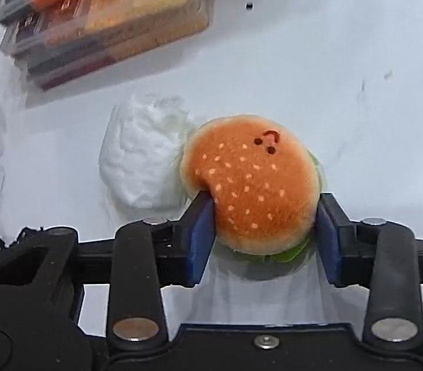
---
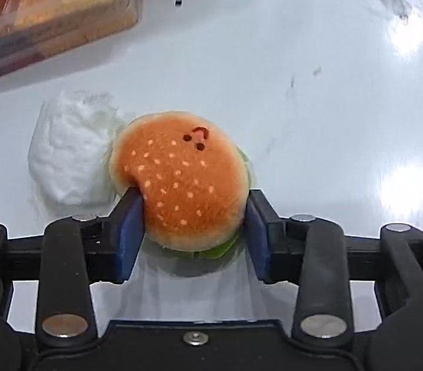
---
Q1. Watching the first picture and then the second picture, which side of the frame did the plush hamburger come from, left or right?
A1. Right

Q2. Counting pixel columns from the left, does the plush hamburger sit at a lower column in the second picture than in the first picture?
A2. Yes

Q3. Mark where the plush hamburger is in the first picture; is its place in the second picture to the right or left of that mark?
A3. Left

